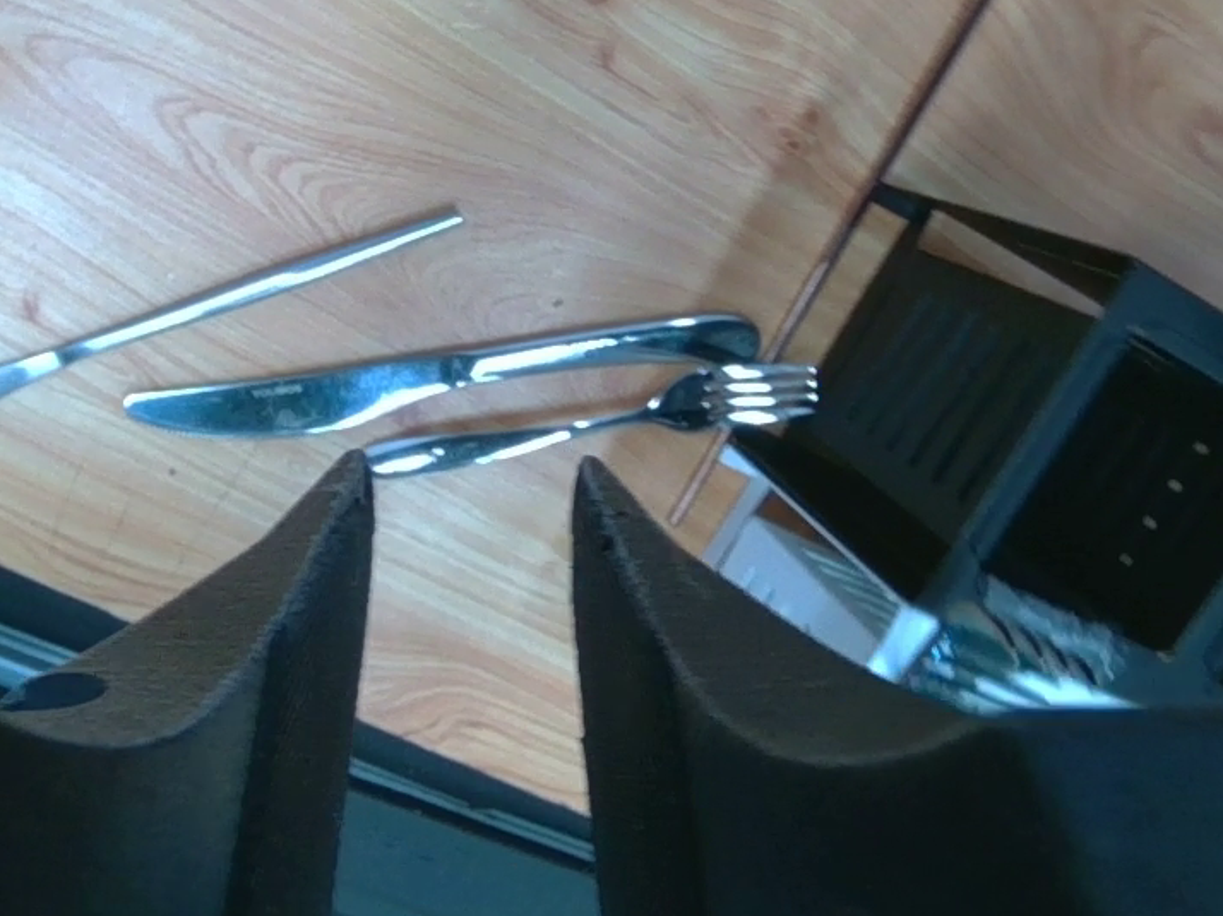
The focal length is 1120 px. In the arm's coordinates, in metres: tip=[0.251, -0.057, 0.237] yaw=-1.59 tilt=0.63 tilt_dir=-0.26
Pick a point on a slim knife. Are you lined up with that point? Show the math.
Slim knife: pixel (141, 329)
Spot straight below the gripper: (358, 214)
Offset right in the picture ≈ -0.073 m
Offset up in the picture ≈ -0.037 m
Picture right, in the arm's axes = (cos(yaw), sin(yaw)) = (cos(-1.59), sin(-1.59)) = (-0.019, -1.000)
Picture up, in the arm's axes = (-sin(yaw), cos(yaw)) = (1.000, -0.019)
Move = offset right * picture right + offset up * picture up = -0.073 * (-0.019, -1.000) + (-0.037) * (1.000, -0.019) = (-0.036, 0.074) m
Goal = tip + move = (0.251, -0.057) + (-0.036, 0.074) = (0.215, 0.017) m
Length of the move = sqrt((-0.036)^2 + 0.074^2) = 0.082 m
Lined up (within 0.02 m)? 0.082 >= 0.02, so no
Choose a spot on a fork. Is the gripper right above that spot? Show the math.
Fork: pixel (578, 430)
Spot straight below the gripper: (358, 214)
Offset right in the picture ≈ 0.079 m
Offset up in the picture ≈ -0.082 m
Picture right, in the arm's axes = (cos(yaw), sin(yaw)) = (cos(-1.59), sin(-1.59)) = (-0.019, -1.000)
Picture up, in the arm's axes = (-sin(yaw), cos(yaw)) = (1.000, -0.019)
Move = offset right * picture right + offset up * picture up = 0.079 * (-0.019, -1.000) + (-0.082) * (1.000, -0.019) = (-0.084, -0.077) m
Goal = tip + move = (0.251, -0.057) + (-0.084, -0.077) = (0.167, -0.134) m
Length of the move = sqrt((-0.084)^2 + (-0.077)^2) = 0.114 m
Lined up (within 0.02 m)? 0.114 >= 0.02, so no
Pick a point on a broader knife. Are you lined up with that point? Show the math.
Broader knife: pixel (434, 374)
Spot straight below the gripper: (358, 214)
Offset right in the picture ≈ 0.026 m
Offset up in the picture ≈ -0.057 m
Picture right, in the arm's axes = (cos(yaw), sin(yaw)) = (cos(-1.59), sin(-1.59)) = (-0.019, -1.000)
Picture up, in the arm's axes = (-sin(yaw), cos(yaw)) = (1.000, -0.019)
Move = offset right * picture right + offset up * picture up = 0.026 * (-0.019, -1.000) + (-0.057) * (1.000, -0.019) = (-0.057, -0.025) m
Goal = tip + move = (0.251, -0.057) + (-0.057, -0.025) = (0.194, -0.082) m
Length of the move = sqrt((-0.057)^2 + (-0.025)^2) = 0.062 m
Lined up (within 0.02 m)? 0.062 >= 0.02, so no
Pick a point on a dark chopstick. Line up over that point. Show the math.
Dark chopstick: pixel (850, 220)
Spot straight below the gripper: (358, 214)
Offset right in the picture ≈ 0.178 m
Offset up in the picture ≈ -0.006 m
Picture right, in the arm's axes = (cos(yaw), sin(yaw)) = (cos(-1.59), sin(-1.59)) = (-0.019, -1.000)
Picture up, in the arm's axes = (-sin(yaw), cos(yaw)) = (1.000, -0.019)
Move = offset right * picture right + offset up * picture up = 0.178 * (-0.019, -1.000) + (-0.006) * (1.000, -0.019) = (-0.009, -0.178) m
Goal = tip + move = (0.251, -0.057) + (-0.009, -0.178) = (0.242, -0.235) m
Length of the move = sqrt((-0.009)^2 + (-0.178)^2) = 0.178 m
Lined up already (within 0.02 m)? 0.178 >= 0.02, so no
